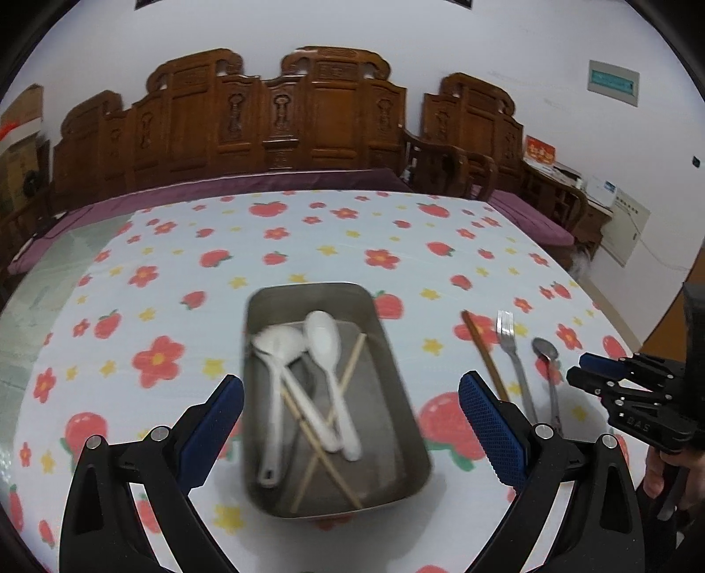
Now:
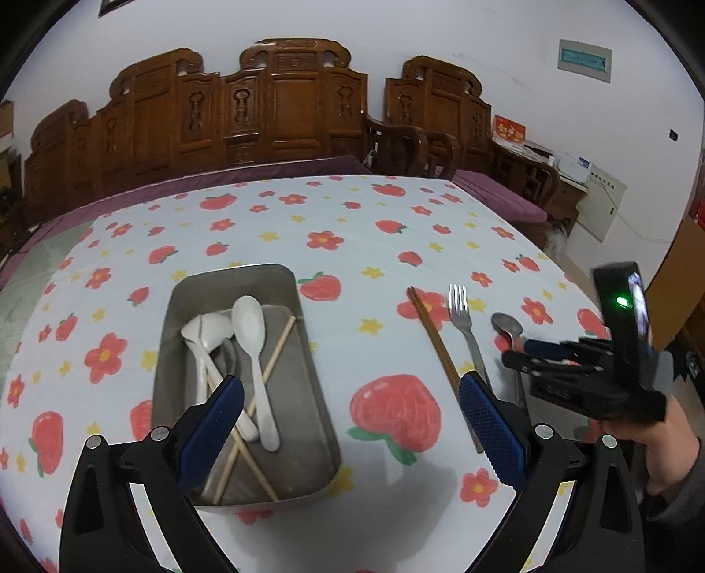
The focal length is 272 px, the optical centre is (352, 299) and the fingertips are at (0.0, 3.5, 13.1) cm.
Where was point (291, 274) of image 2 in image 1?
[368, 294]
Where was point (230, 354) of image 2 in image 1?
[308, 367]
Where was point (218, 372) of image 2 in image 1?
[299, 385]
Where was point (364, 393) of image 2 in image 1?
[430, 407]
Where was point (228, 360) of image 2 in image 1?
[306, 373]
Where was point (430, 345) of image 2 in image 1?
[484, 365]
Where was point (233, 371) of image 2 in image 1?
[311, 384]
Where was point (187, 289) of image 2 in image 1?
[259, 301]
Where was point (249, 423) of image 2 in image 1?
[330, 434]
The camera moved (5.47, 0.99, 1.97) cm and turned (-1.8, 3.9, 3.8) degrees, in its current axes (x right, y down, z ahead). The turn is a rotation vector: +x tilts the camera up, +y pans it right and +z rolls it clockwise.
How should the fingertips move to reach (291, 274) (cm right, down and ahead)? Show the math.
Match in image 1: (368, 294)
Lens distortion: small
Without the rotation = (368, 294) rotated by (1.8, -3.9, -3.8) degrees = (349, 285)
Shift in x = 349 - 291 = 58 px
Pixels from centre = 349 - 352 = -3 px
Depth = (focal length * move right - pixels from centre * move ahead) / shift = (272 * 5.47 - (-3) * 1.97) / 58 = (1487.84 - (-5.91)) / 58 = 1493.75 / 58 = 25.8 cm
Right of the camera = (x - centre x) * depth / focal length = (291 - 352) * 25.8 / 272 = -5.8 cm
Down from the camera = (y - centre y) * depth / focal length = (274 - 299) * 25.8 / 272 = -2.4 cm
From the fingertips = (right, down, depth) - fingertips = (-5.8, -2.4, 25.8) - (0.0, 3.5, 13.1) = (-5.8, -5.9, 12.7) cm
Is that point where the fingertips would close? no
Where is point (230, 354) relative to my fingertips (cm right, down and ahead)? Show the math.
Match in image 1: (308, 367)
Lens distortion: too large to triangulate
Estimated depth: about 22.5 cm
Right of the camera: about -11.0 cm
Down from the camera: about 4.9 cm
From the fingertips = (right, down, depth) - fingertips = (-11.0, 4.9, 22.5) - (0.0, 3.5, 13.1) = (-11.0, 1.4, 9.4) cm
Is that point where the fingertips would close? no
